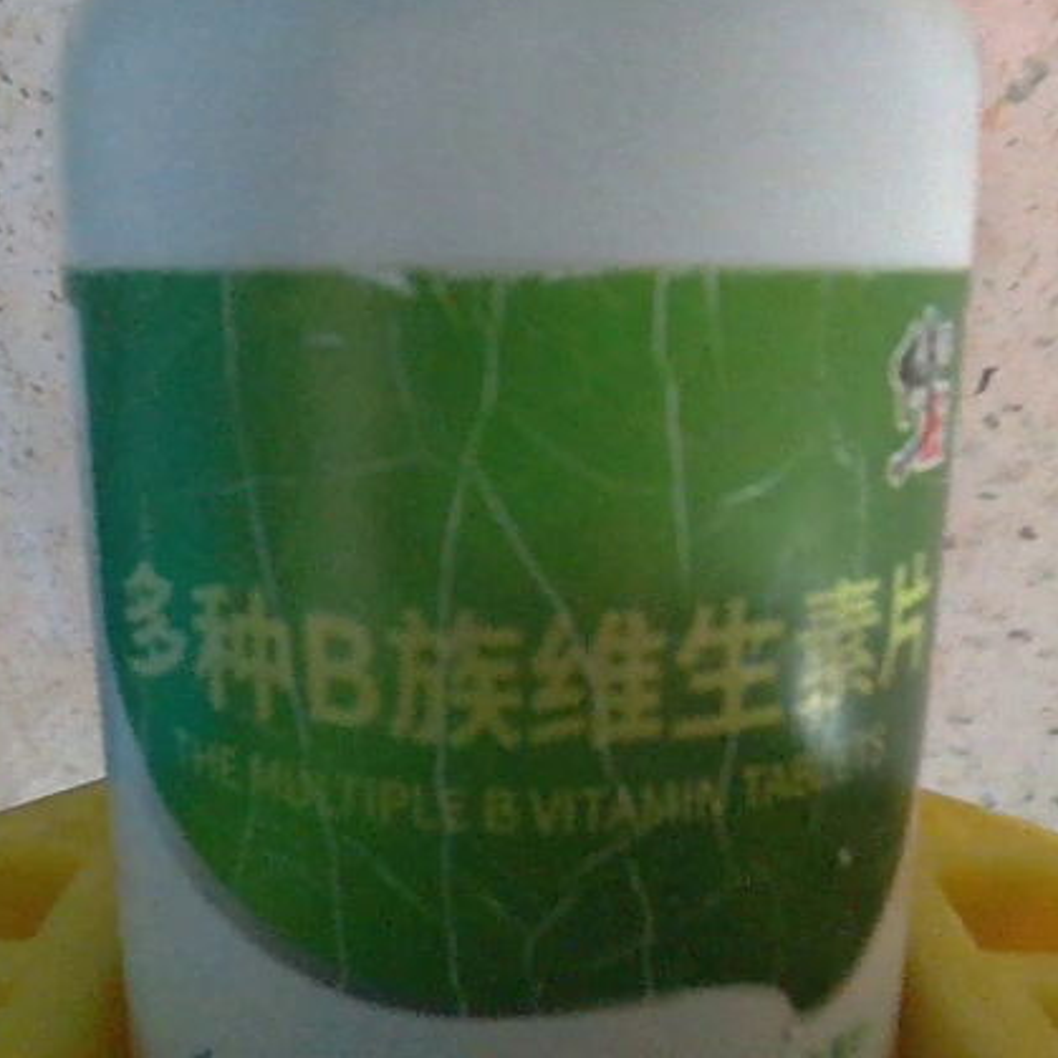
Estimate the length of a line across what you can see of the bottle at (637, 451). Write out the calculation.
Real size ≈ 4.8 cm
Edge pixels: (89, 451), (948, 451)
Size in pixels = 948 − 89 = 859 px
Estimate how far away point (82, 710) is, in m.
0.28
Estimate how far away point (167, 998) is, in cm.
5.6
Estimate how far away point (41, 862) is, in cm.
7.0
